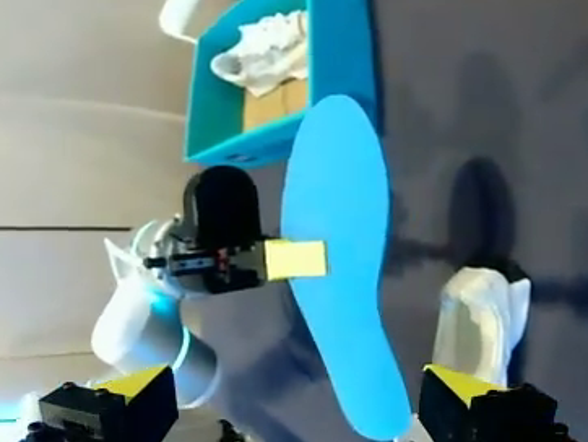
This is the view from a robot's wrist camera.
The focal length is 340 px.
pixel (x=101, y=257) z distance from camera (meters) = 1.415
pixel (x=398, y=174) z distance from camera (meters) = 0.461
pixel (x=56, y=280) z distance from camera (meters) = 1.298
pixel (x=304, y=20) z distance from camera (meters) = 0.505
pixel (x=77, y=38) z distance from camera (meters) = 1.284
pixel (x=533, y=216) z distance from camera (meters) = 0.317
